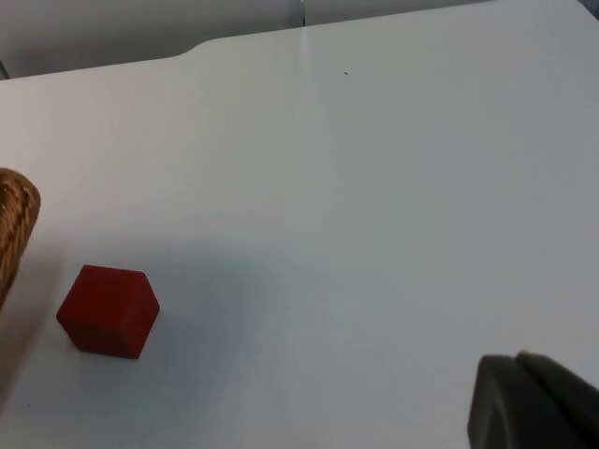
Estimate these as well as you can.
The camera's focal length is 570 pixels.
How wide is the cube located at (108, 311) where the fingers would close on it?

6.9 cm

